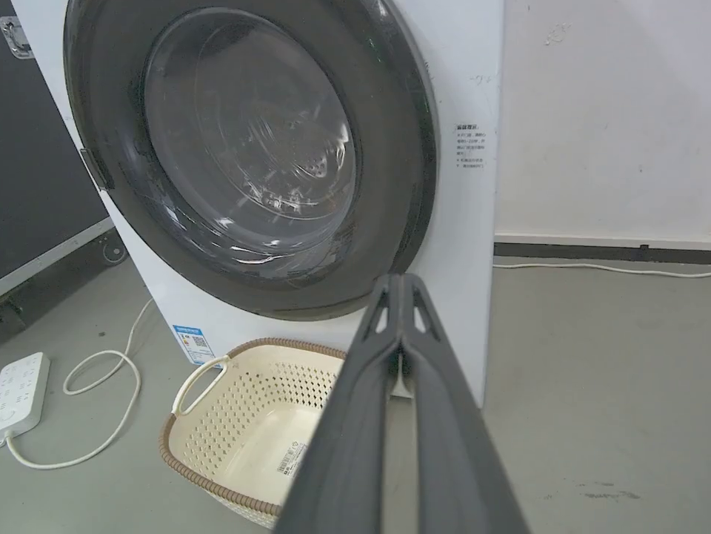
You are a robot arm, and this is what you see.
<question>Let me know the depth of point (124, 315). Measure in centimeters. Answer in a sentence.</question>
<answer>The camera sees point (124, 315) at a depth of 108.6 centimeters.</answer>
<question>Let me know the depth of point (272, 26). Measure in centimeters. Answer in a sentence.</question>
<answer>The camera sees point (272, 26) at a depth of 37.2 centimeters.</answer>
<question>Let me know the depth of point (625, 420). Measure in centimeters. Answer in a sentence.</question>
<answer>The camera sees point (625, 420) at a depth of 56.1 centimeters.</answer>
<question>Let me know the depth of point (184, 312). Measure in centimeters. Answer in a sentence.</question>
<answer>The camera sees point (184, 312) at a depth of 71.3 centimeters.</answer>
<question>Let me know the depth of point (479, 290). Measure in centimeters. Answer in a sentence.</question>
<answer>The camera sees point (479, 290) at a depth of 46.6 centimeters.</answer>
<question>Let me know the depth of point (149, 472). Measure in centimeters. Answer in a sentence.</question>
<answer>The camera sees point (149, 472) at a depth of 64.8 centimeters.</answer>
